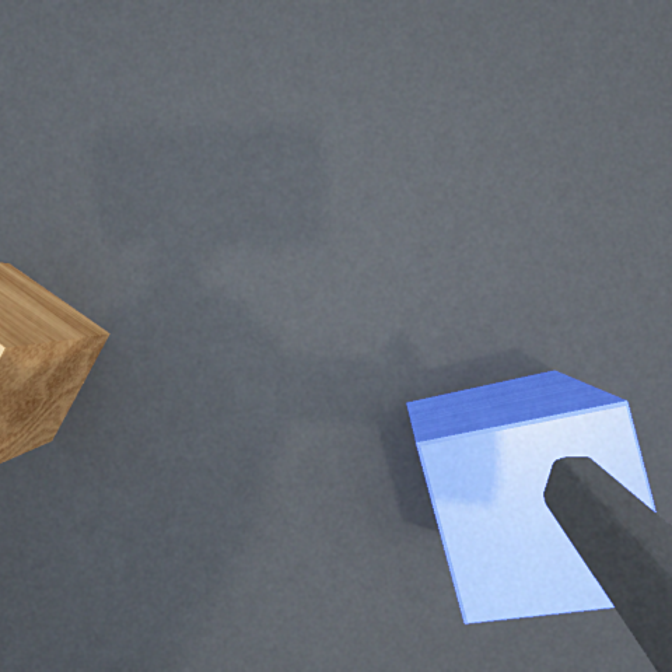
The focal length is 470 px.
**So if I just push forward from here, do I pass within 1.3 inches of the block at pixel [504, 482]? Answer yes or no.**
no

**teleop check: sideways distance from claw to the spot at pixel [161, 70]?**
left 1.2 inches

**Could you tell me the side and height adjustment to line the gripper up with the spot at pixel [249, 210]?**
right 0.1 inches, then up 0.8 inches

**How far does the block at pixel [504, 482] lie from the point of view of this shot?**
4.4 inches

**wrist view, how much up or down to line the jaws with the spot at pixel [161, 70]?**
up 2.6 inches

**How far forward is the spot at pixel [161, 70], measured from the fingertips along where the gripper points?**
5.4 inches

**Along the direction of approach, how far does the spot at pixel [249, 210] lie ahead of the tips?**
4.4 inches

